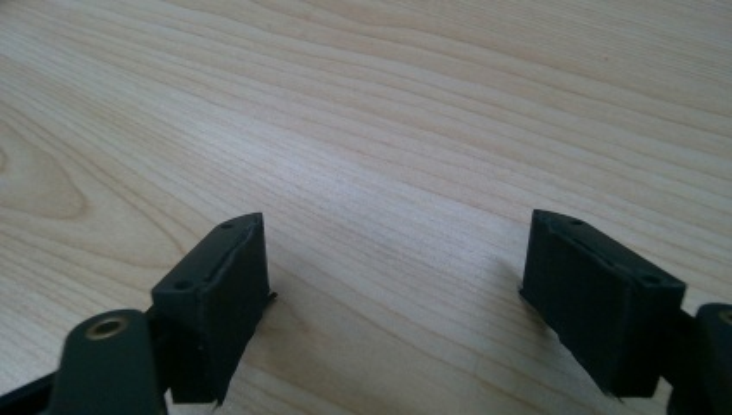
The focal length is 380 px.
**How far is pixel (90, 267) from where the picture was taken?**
Roughly 10.8 cm from the viewpoint.

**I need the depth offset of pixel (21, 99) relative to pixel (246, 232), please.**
By about 6.4 cm.

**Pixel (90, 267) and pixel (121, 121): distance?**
Around 5.7 cm.

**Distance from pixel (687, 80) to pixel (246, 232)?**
Close to 17.6 cm.

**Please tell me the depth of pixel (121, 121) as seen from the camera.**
Approximately 13.6 cm.

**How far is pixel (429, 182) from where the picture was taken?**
Close to 12.3 cm.

